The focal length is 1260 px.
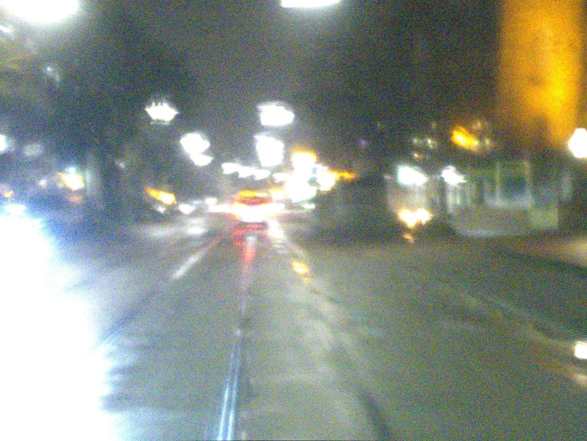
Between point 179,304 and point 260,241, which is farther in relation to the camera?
point 260,241

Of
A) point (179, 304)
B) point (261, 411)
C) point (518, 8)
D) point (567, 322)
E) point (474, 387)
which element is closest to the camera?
point (261, 411)

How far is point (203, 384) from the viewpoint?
10126mm

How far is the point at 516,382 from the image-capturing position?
10.9 meters

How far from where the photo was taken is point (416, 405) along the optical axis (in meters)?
9.37

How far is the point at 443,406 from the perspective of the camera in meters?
9.46

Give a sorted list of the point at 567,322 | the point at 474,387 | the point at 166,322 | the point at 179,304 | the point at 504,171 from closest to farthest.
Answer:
the point at 474,387, the point at 166,322, the point at 567,322, the point at 179,304, the point at 504,171

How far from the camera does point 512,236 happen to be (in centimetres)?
4717

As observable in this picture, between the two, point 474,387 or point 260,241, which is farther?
point 260,241

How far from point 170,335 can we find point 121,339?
593 mm

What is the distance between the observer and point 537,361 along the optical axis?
1234 cm

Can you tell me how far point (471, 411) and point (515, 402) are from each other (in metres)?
0.50

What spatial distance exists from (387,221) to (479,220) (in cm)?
1492

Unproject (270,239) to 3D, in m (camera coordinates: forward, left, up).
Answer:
(74.66, 1.34, -1.14)

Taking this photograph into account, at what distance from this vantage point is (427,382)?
1066 cm

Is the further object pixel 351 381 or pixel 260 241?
pixel 260 241

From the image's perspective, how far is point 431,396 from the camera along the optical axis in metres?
9.86

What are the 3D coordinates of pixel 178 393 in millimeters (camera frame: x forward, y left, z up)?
(9937, 913, -1358)

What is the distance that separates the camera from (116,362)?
1164 centimetres

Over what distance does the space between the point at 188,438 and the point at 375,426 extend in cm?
130

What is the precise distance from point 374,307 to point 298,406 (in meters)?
8.36

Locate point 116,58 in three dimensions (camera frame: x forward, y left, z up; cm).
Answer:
(6920, 979, 888)

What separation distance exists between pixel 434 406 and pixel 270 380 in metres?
1.74
